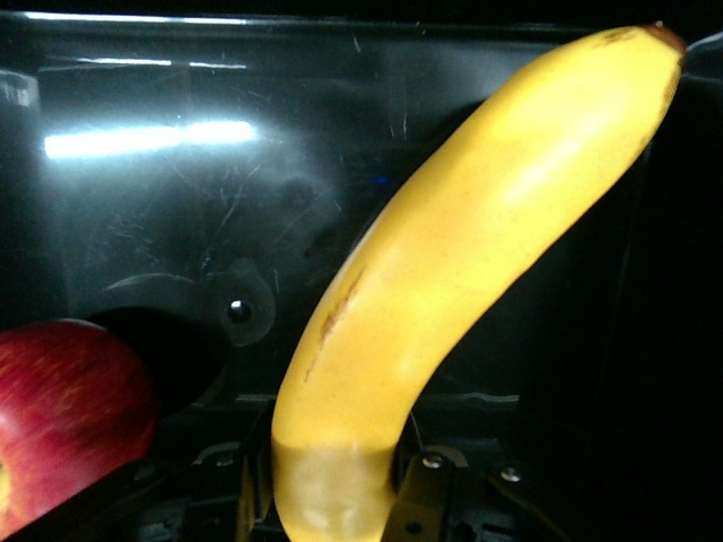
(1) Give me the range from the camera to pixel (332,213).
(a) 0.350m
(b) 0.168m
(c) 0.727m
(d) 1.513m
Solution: b
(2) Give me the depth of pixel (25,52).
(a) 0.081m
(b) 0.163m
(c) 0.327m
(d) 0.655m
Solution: b
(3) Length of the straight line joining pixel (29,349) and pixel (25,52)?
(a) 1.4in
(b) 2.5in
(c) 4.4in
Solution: c
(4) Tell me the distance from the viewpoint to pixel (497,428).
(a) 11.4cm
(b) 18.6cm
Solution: b
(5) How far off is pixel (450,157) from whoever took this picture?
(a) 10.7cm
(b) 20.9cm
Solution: a
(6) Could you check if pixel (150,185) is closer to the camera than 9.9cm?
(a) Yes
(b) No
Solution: b
